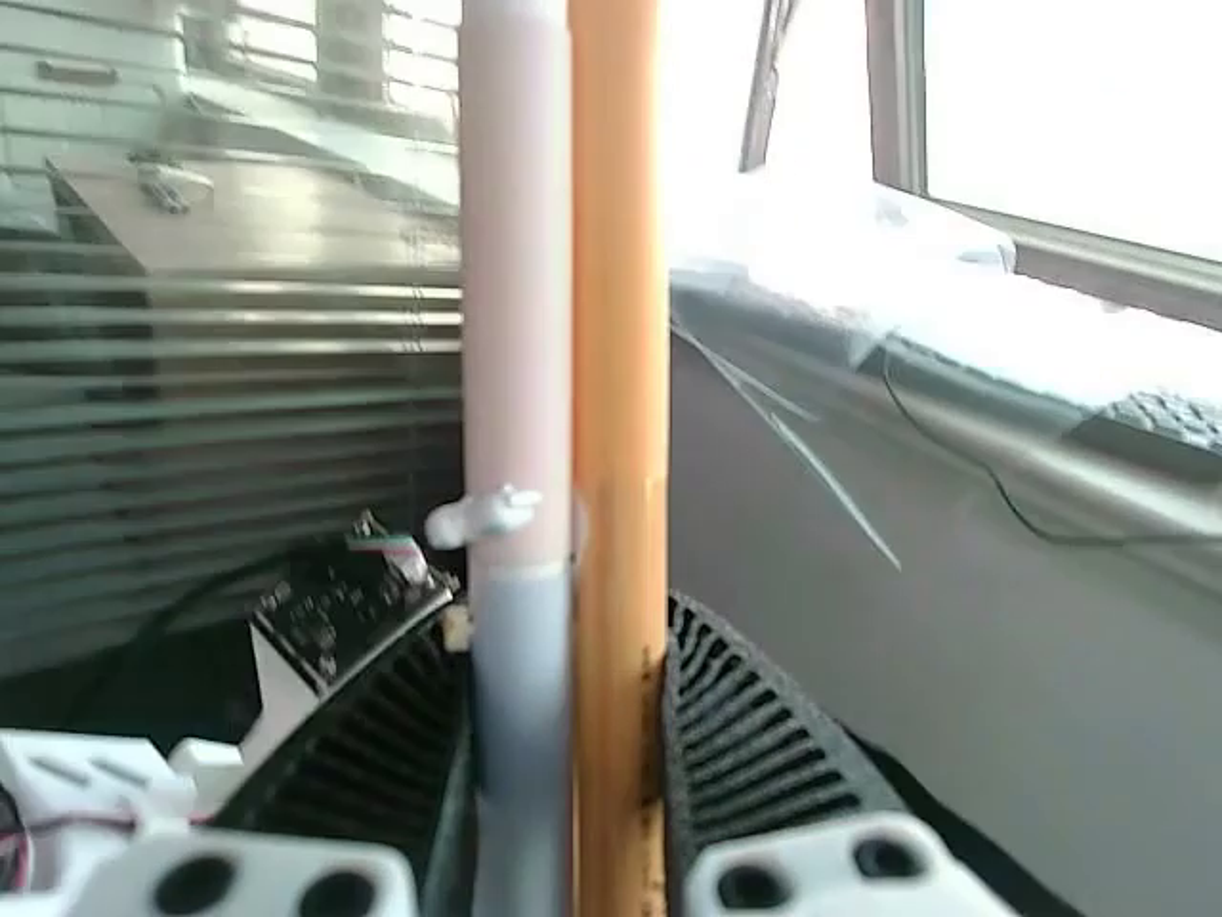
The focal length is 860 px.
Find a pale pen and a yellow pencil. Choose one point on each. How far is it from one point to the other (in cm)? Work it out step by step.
Pale pen: pixel (512, 289), depth ≈ 9.4 cm
Yellow pencil: pixel (615, 383), depth ≈ 10.0 cm
Offset across the image ≈ 1.5 cm
Depth offset = 10.0 - 9.4 = 0.6 cm
Total distance = sqrt(offset across the image^2 + depth offset^2) = sqrt(1.5^2 + 0.6^2) = 1.6 cm
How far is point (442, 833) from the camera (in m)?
0.084
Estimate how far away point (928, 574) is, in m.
0.565
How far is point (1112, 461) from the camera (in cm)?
46.7
